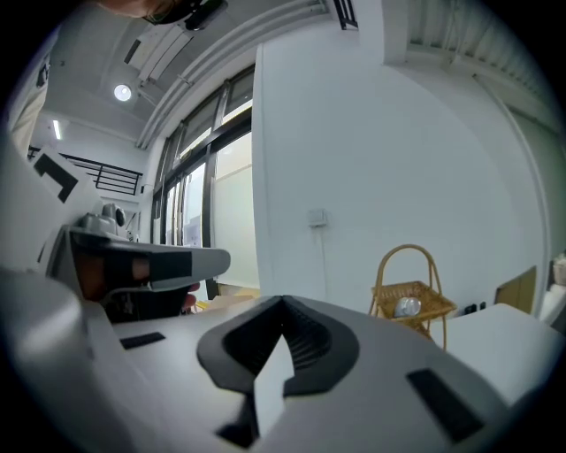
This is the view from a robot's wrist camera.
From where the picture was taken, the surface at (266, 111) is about 0.86 m away.
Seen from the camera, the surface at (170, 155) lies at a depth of 2.48 m.
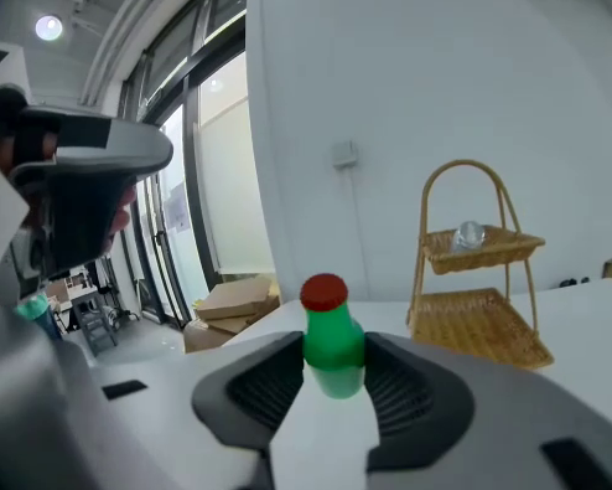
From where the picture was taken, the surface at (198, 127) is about 1.41 m away.
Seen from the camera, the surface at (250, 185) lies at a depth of 1.22 m.
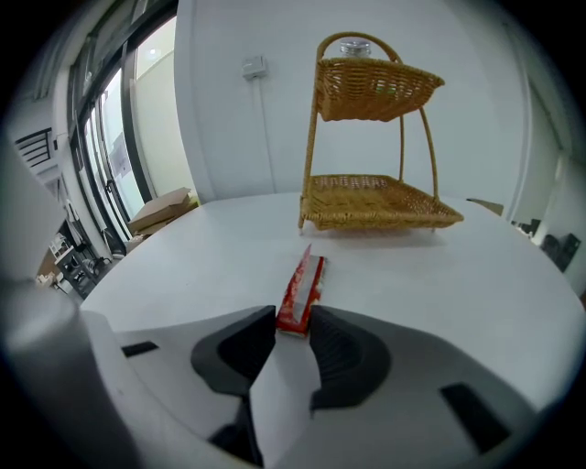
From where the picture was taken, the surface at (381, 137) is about 0.41 m away.
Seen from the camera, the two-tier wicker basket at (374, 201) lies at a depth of 0.25 m.
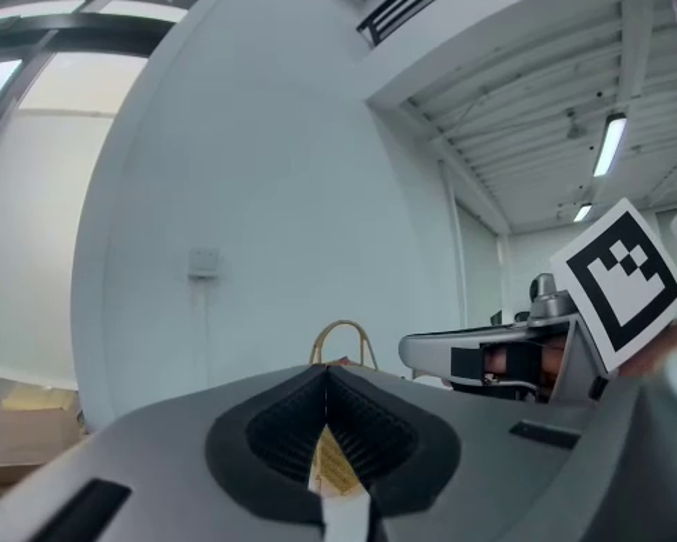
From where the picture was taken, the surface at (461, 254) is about 1.82 m away.
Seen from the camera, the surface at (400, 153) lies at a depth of 1.36 m.
